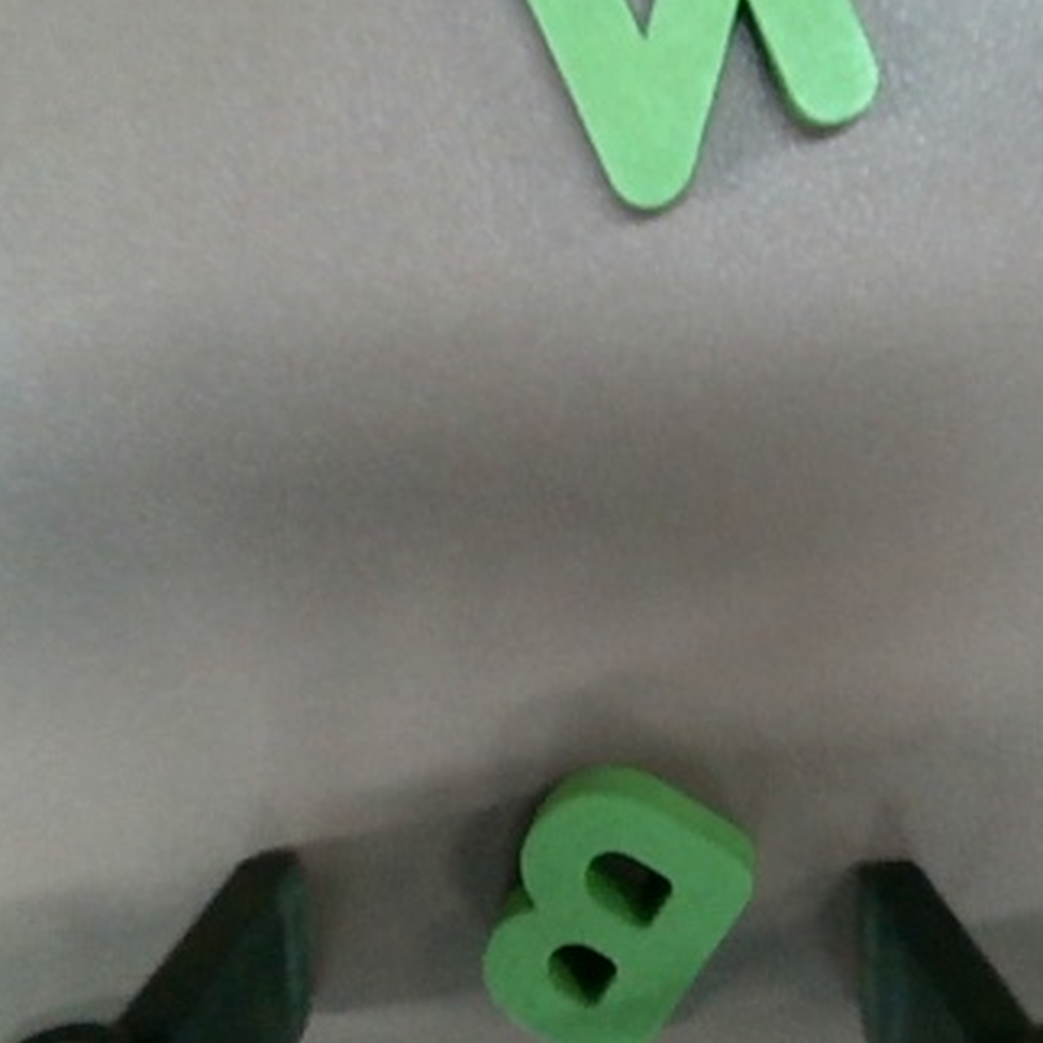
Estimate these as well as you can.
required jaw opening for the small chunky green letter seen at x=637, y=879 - 2.4 centimeters
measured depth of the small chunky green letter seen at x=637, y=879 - 14.6 centimeters
